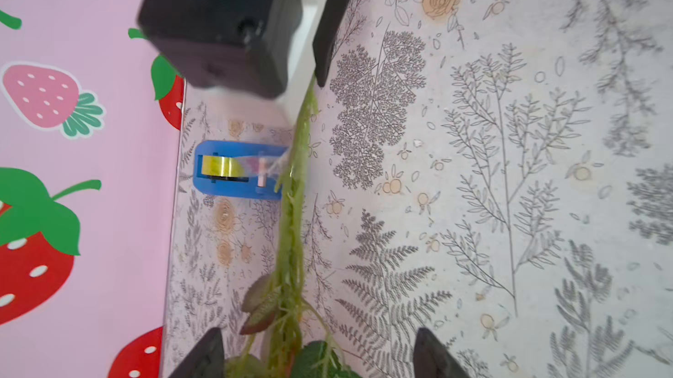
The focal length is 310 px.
* **camera range to the grey fern-printed table covering at (539,193):** 19.4 centimeters
* **sideways offset of the grey fern-printed table covering at (539,193) from fingertips:** 13.7 centimeters right
